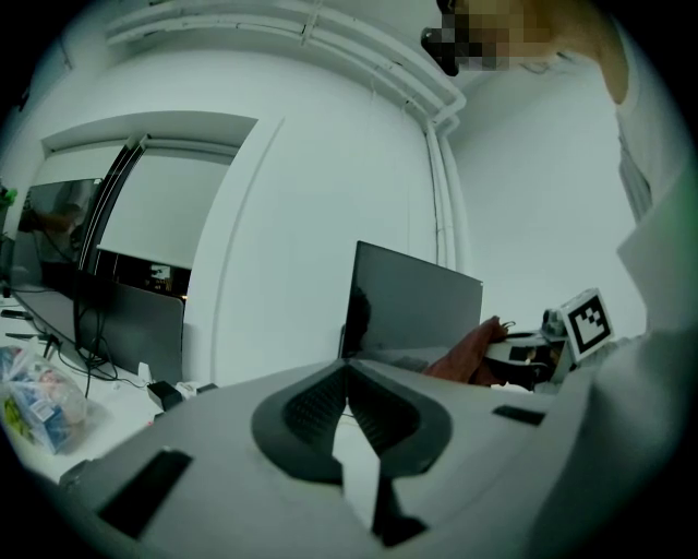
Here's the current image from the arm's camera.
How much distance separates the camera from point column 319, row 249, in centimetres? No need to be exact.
60 centimetres
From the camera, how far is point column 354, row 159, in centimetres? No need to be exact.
72 centimetres
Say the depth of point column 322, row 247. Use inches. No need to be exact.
24 inches
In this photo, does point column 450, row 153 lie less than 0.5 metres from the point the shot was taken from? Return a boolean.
false
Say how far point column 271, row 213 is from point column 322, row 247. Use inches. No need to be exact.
9 inches
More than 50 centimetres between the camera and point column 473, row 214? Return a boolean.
true
